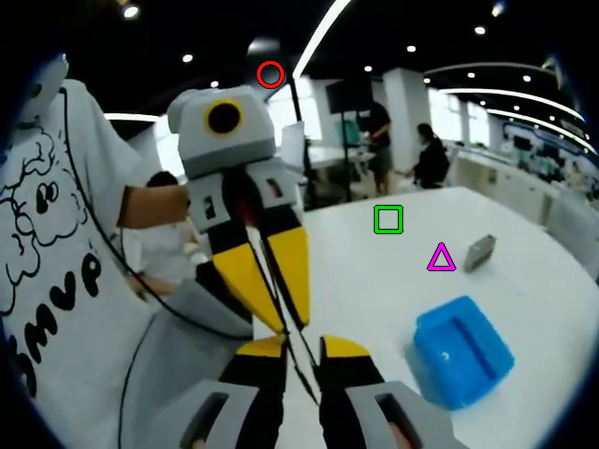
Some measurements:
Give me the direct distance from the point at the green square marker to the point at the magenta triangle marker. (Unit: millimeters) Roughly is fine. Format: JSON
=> {"result_mm": 247}
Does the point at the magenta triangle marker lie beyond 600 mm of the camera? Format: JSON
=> {"result": false}
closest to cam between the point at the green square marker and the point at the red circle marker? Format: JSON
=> {"result": "point at the green square marker"}
